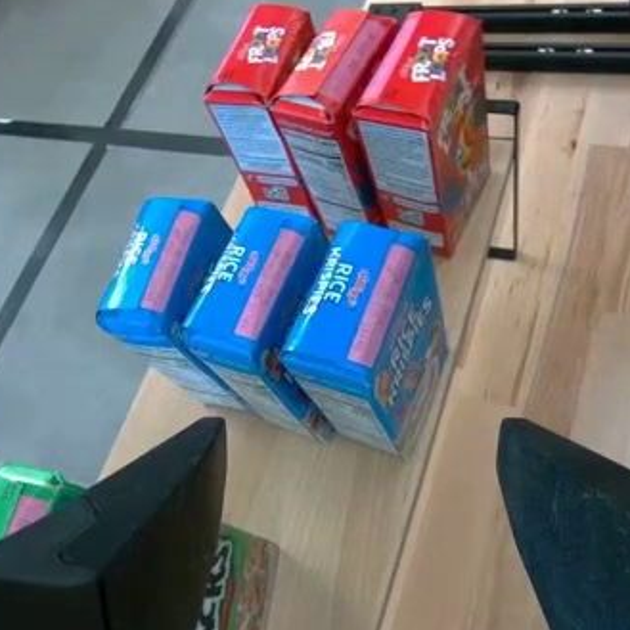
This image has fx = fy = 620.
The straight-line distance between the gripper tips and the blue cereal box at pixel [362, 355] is 137mm.
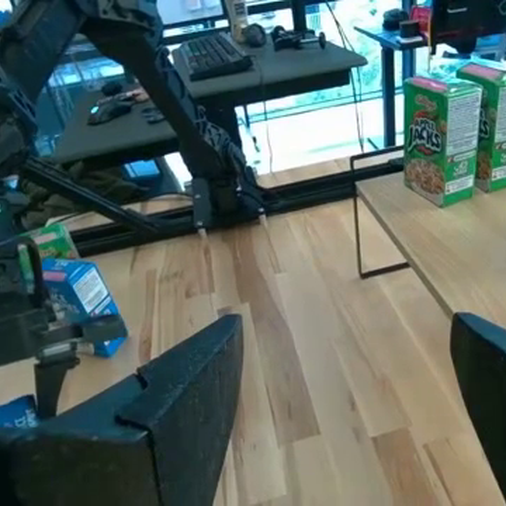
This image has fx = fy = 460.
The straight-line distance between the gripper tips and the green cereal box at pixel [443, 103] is 377mm.
